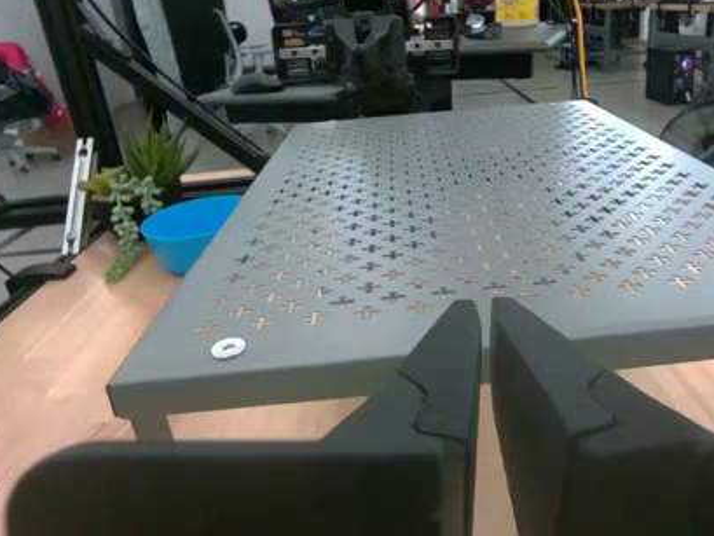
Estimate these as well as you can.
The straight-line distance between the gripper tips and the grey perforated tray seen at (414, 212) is 13.9cm.
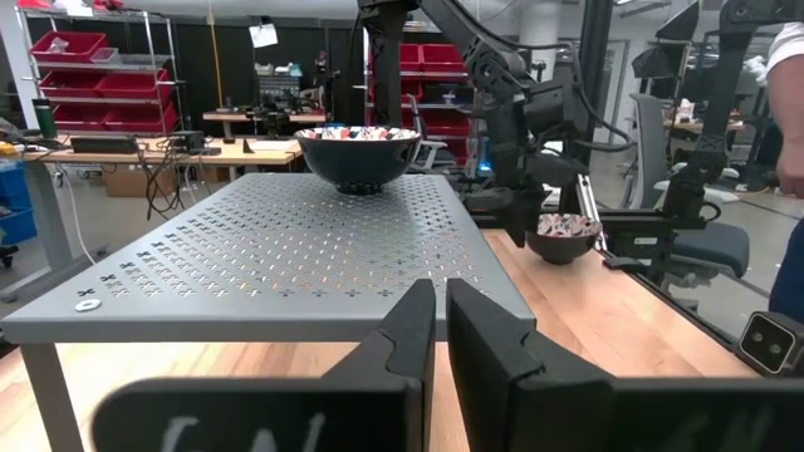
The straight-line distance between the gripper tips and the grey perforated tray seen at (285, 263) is 14.9cm.
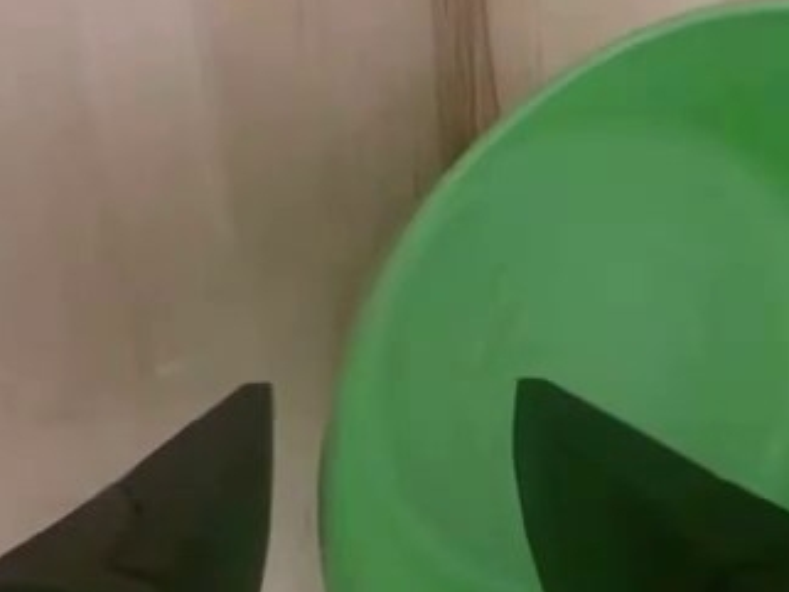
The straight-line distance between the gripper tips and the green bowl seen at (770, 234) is 8.0cm.
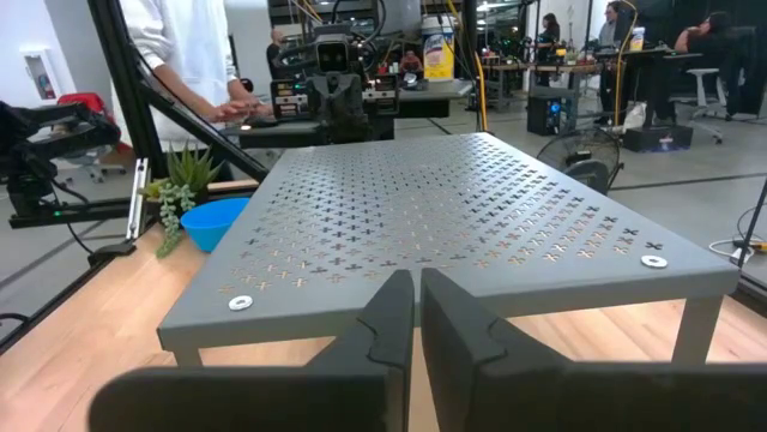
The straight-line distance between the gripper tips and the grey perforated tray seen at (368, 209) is 14.0cm.
